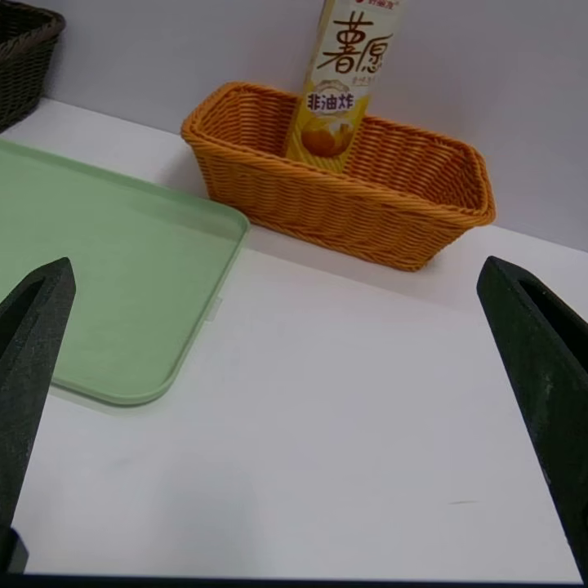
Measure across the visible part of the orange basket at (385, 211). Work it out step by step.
Actual size ≈ 27.6 cm
Edges: (182, 136), (491, 221)
Size in the image = √((491 − 182)² + (221 − 136)²) = 320 px
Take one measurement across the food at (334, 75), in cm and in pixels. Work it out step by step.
Actual size ≈ 5.7 cm
Edges: (308, 68), (371, 87)
Size in the image = √((371 − 308)² + (87 − 68)²) = 66 px
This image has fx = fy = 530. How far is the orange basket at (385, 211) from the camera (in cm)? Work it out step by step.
Depth = focal length × actual size ÷ size in the image = 530 × 27.6 ÷ 320 = 45.7 cm
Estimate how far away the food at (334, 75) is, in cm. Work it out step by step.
Depth = focal length × actual size ÷ size in the image = 530 × 5.7 ÷ 66 = 45.8 cm
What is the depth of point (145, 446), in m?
0.323
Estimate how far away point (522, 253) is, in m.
0.591
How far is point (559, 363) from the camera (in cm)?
8.8
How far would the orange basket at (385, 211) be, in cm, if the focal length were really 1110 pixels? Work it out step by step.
Depth = focal length × actual size ÷ size in the image = 1110 × 27.6 ÷ 320 = 95.7 cm
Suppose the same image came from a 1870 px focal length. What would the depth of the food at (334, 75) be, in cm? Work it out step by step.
Depth = focal length × actual size ÷ size in the image = 1870 × 5.7 ÷ 66 = 161.5 cm
